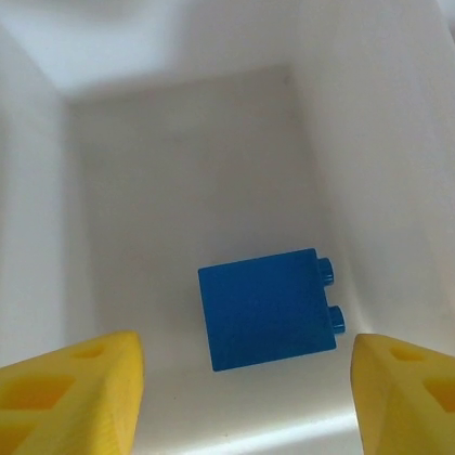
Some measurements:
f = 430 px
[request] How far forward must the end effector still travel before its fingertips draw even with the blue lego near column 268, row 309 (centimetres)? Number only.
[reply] 3.4
